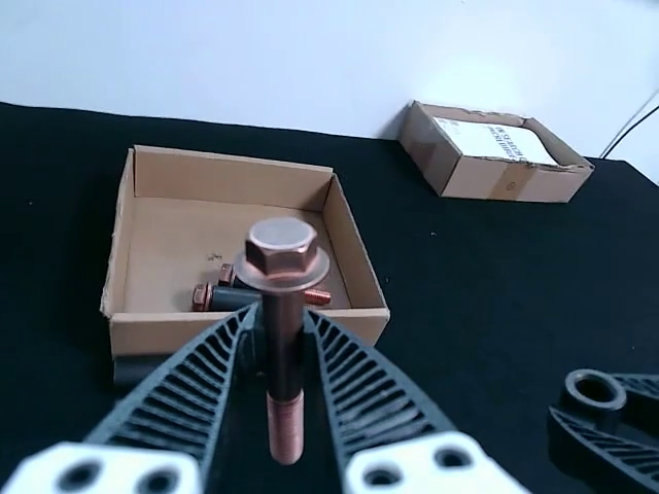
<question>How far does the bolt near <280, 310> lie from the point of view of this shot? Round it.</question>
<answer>11 cm.</answer>
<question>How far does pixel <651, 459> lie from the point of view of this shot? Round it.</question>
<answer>13 cm.</answer>
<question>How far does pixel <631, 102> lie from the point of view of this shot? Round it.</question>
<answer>76 cm.</answer>
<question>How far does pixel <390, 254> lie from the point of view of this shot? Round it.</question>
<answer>47 cm.</answer>
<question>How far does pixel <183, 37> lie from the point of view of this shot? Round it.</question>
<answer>53 cm.</answer>
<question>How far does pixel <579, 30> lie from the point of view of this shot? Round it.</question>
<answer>66 cm.</answer>
